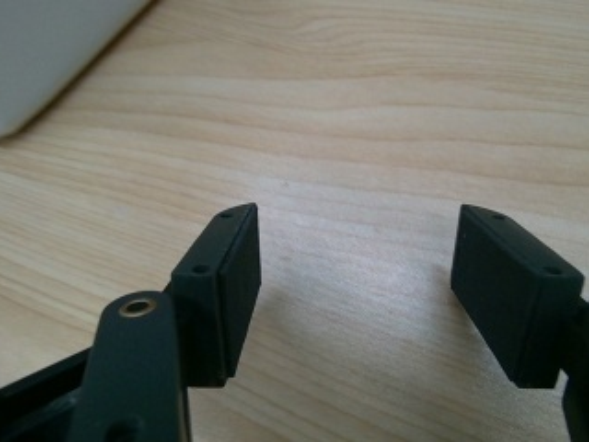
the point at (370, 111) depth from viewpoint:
14 cm.
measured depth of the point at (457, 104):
14 cm.
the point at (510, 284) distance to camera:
7 cm.
